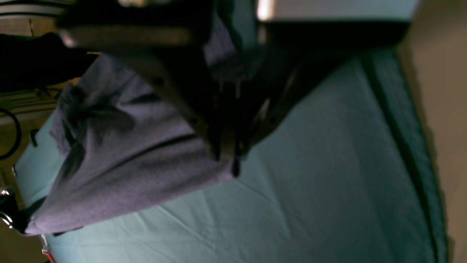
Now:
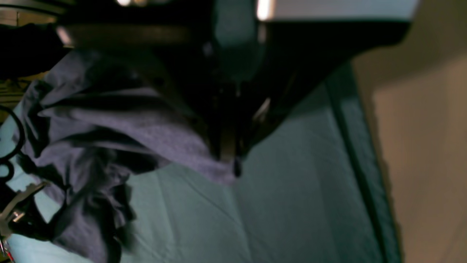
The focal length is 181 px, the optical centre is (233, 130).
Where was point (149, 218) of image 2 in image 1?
[188, 203]
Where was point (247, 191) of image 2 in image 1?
[281, 174]
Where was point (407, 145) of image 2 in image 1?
[449, 110]
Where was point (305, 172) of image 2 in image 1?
[344, 149]
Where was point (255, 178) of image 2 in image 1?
[288, 160]
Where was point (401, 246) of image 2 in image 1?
[445, 212]
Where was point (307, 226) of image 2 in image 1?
[347, 203]
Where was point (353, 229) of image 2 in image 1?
[397, 201]
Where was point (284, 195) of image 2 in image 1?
[321, 175]
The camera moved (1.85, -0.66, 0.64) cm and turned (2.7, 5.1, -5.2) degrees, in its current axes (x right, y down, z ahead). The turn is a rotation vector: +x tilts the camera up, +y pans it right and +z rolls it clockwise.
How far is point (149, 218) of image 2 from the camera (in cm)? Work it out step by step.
In image 1: (188, 203)
Lens distortion: too large to triangulate
Depth by eye ≈ 35.4 cm
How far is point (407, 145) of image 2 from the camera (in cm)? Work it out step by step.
In image 1: (449, 110)
Lens distortion: too large to triangulate
Depth by eye ≈ 18.6 cm
